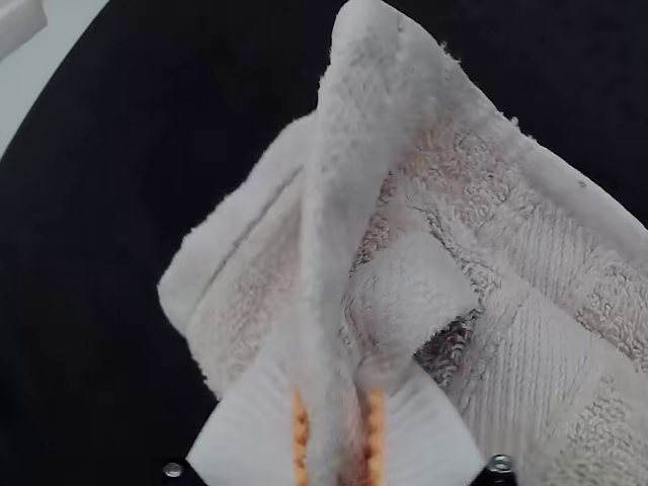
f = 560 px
Prompt: Give me the depth of the surface at (588, 80). (Unit: centimeters) Reply in plain English.
Response: I'd estimate 17.7 cm.

Prompt: Distance of the surface at (257, 118) from camera < 10 cm?
Response: Nope

Prompt: Find the depth of the surface at (179, 268). (Unit: centimeters) Reply in plain English.
Response: I'd estimate 17.4 cm.

Prompt: What distance is there between the surface at (179, 268) and the surface at (573, 96)? (Unit: centimeters) Reply in plain English.
Response: 15.0 cm

Prompt: Tell me the distance from the camera to the surface at (247, 319). (Unit: centimeters) Reply in plain English.
Response: That's 16.7 cm.

